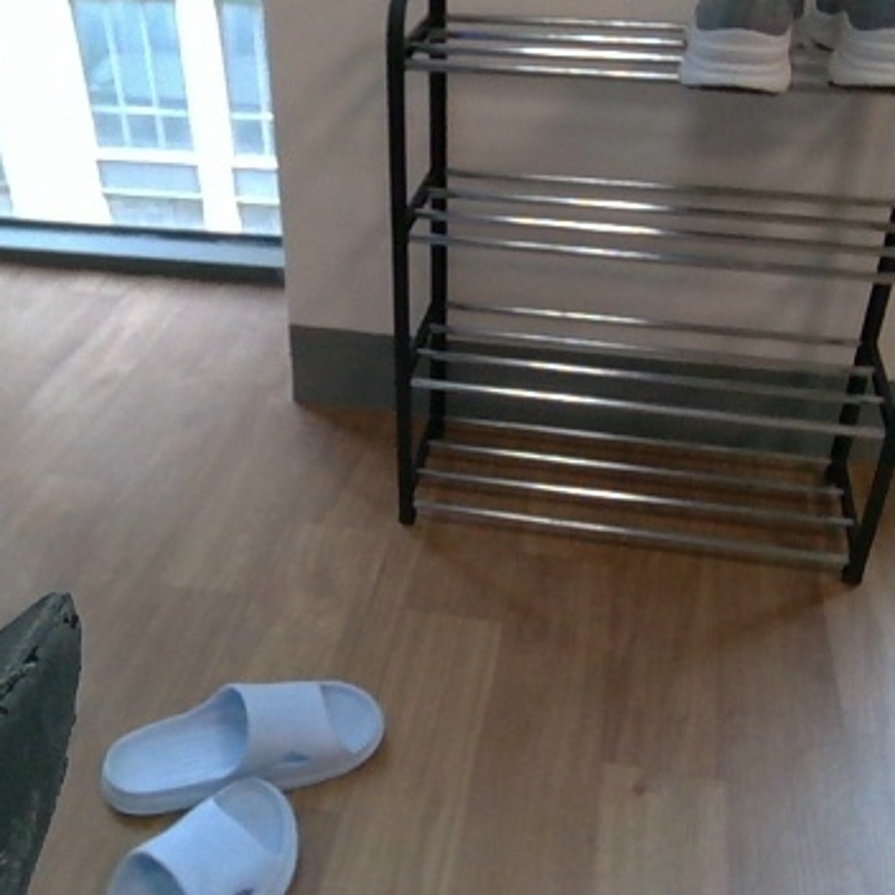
Q1. Hey, how wide's the slides @ [242, 746] in m?
A1. About 0.075 meters

Q2. What's the end-to-end length of the slides @ [242, 746] in m?
A2. About 0.232 meters

Q3. Please tell me the depth of the slides @ [242, 746] as seen from the camera. Use m.
A3. About 0.821 meters

